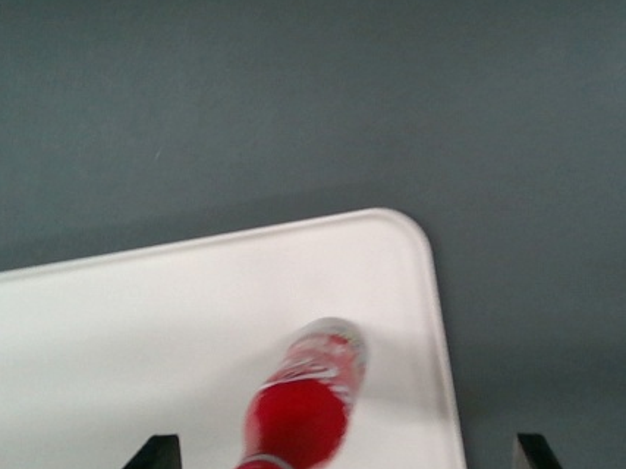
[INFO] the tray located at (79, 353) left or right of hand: left
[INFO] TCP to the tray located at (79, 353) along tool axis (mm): 183
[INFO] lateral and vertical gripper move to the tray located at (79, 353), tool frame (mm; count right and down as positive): [-173, 33]
